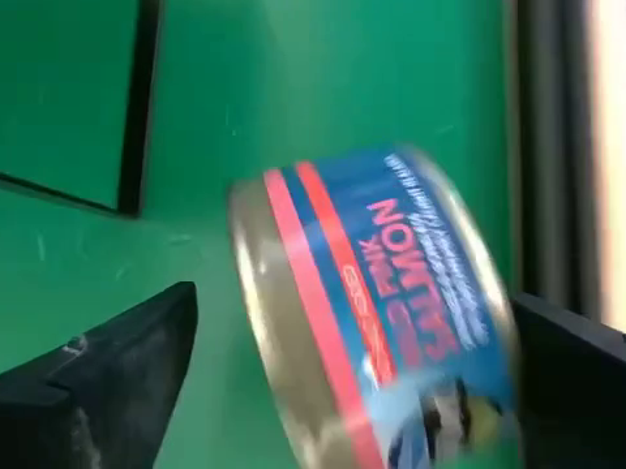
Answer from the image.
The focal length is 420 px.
the blue-labelled salmon tin at column 374, row 325 z distance from camera (cm)	7
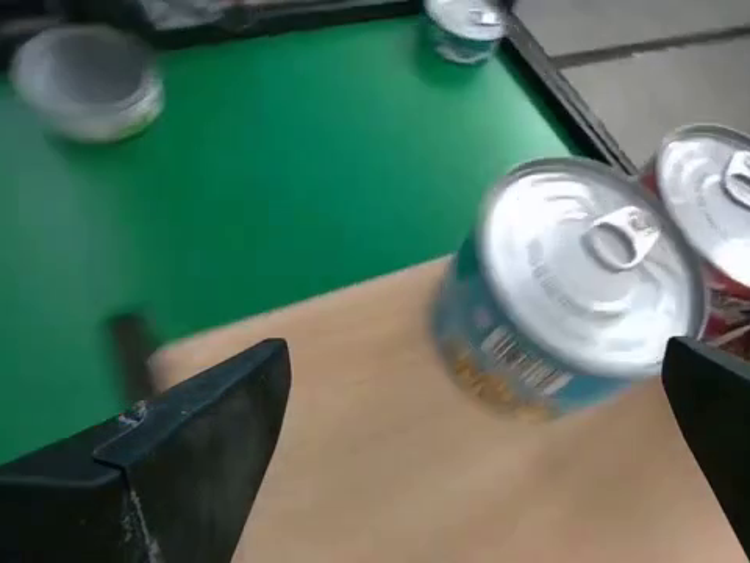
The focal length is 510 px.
the teal-label can at column 567, row 293 z distance from camera (cm)	16
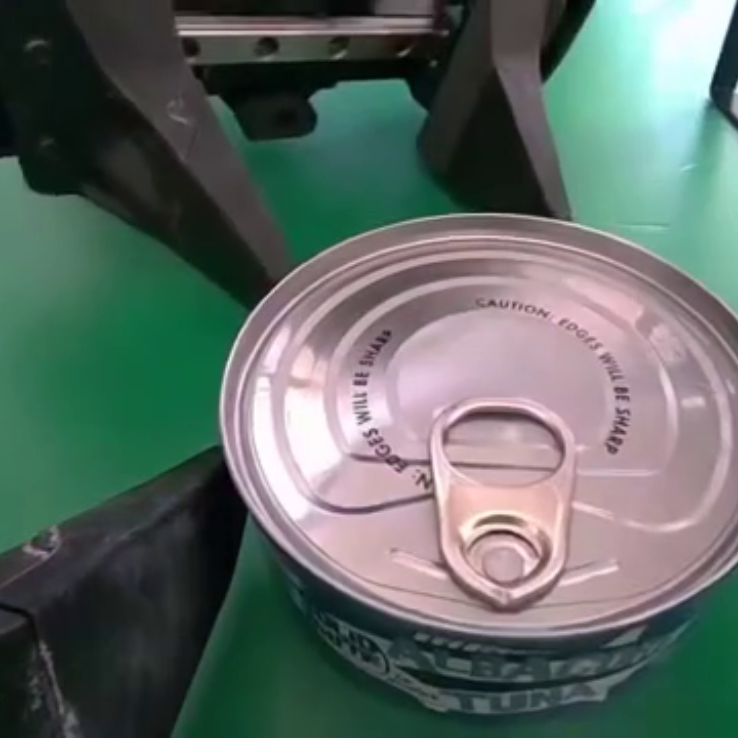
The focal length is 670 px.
the tin at column 499, row 462 z distance from camera (cm)	9
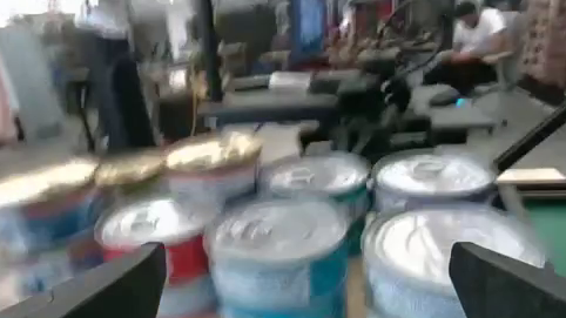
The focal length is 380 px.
the tins at column 278, row 264 z distance from camera (cm)	20
